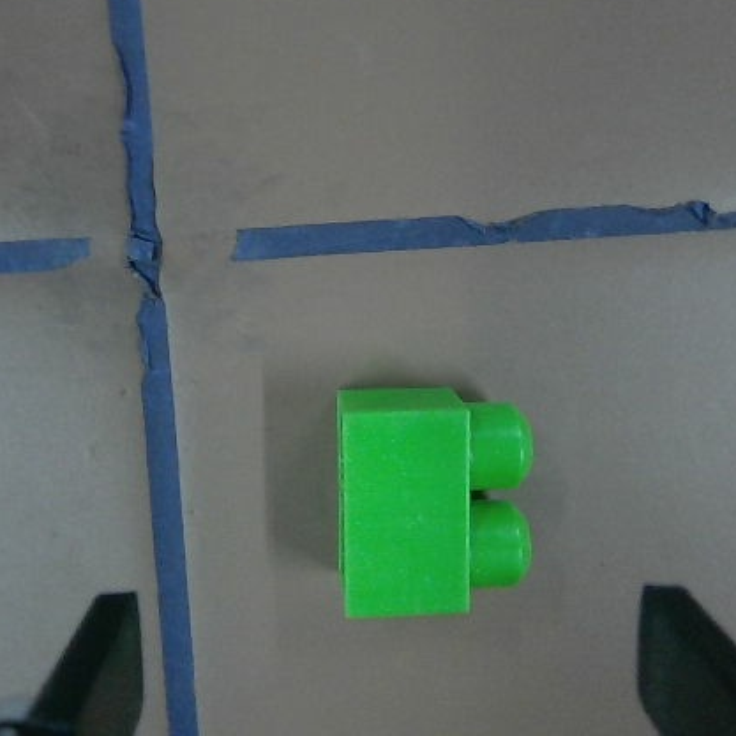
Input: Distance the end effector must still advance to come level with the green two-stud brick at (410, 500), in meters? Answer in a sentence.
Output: Only counting the approach direction, the green two-stud brick at (410, 500) is forward of the fingertip plane by 0.080 meters.
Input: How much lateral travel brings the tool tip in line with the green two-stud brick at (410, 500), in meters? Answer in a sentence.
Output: The lateral offset of the green two-stud brick at (410, 500) from the gripper fingertips is 0.013 meters to the right.
